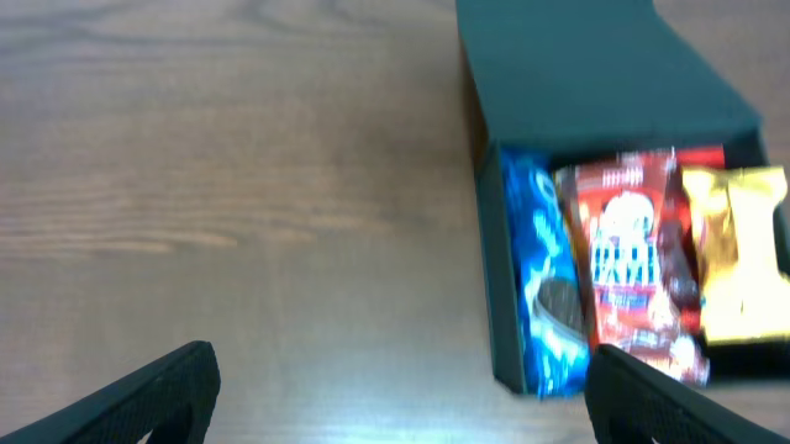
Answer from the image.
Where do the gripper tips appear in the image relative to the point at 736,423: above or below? In the image, the gripper tips are above the point at 736,423.
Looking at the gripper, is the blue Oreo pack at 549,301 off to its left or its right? For the blue Oreo pack at 549,301, it's right.
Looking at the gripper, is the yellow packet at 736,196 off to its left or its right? For the yellow packet at 736,196, it's right.
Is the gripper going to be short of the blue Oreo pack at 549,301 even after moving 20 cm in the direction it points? No.
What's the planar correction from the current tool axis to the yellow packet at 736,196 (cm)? The gripper should go 22.7 cm right and 2.9 cm down.
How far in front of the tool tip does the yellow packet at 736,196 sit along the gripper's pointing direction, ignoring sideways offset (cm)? About 17.6 cm.
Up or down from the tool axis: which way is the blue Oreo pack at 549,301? Move the gripper down.
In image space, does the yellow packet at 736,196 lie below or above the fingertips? In the photo, the yellow packet at 736,196 is above the fingertips.
